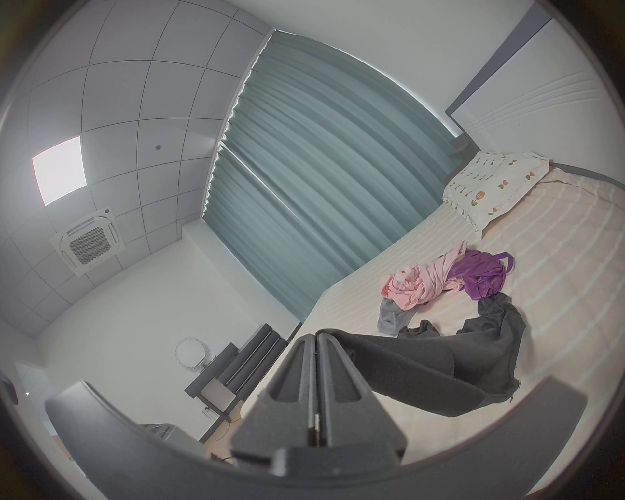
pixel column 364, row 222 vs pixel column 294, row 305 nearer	Pixel column 364, row 222.
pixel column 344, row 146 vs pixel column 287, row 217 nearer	Pixel column 344, row 146.
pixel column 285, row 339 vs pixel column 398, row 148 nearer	Pixel column 398, row 148.
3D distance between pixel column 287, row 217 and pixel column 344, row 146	1.07m.
